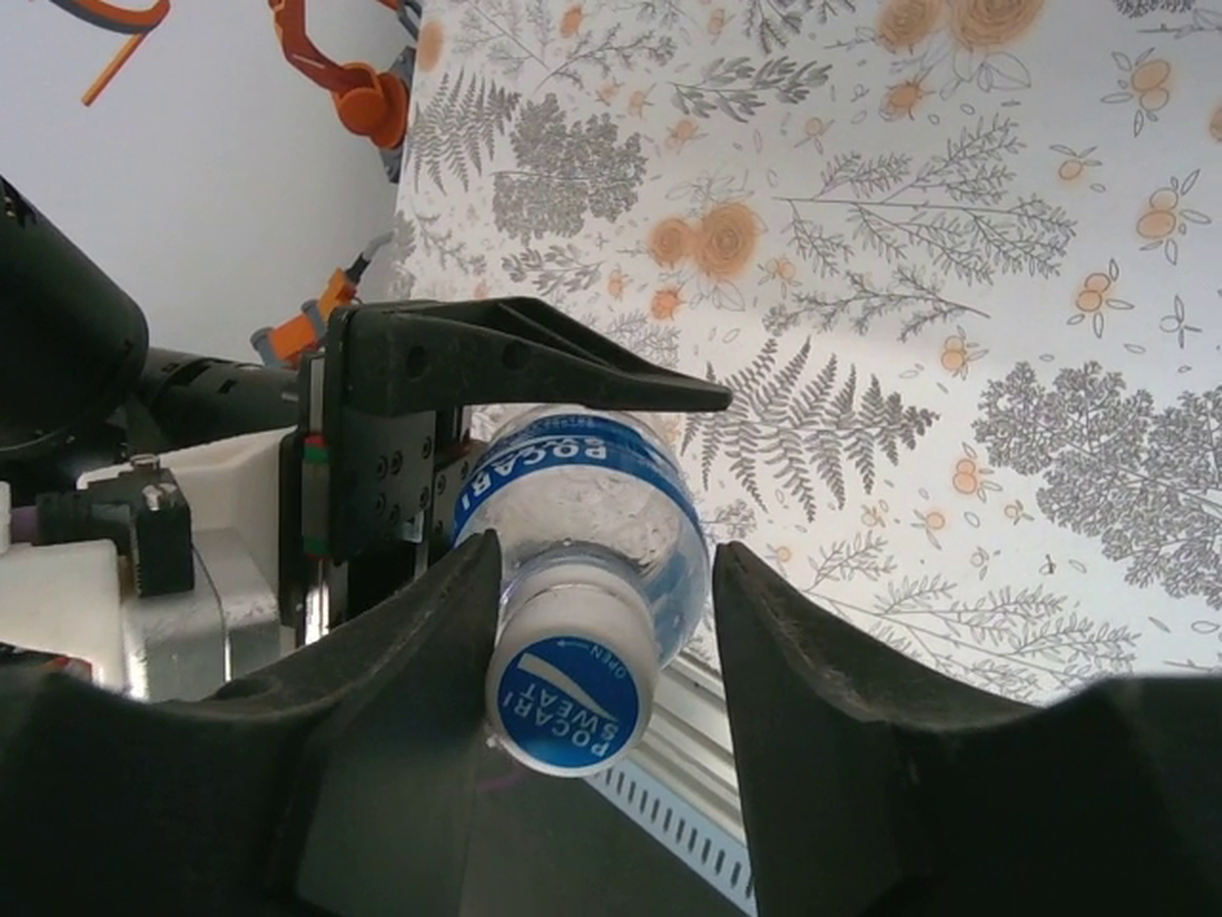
width of the blue label at (566,692):
2.3 centimetres
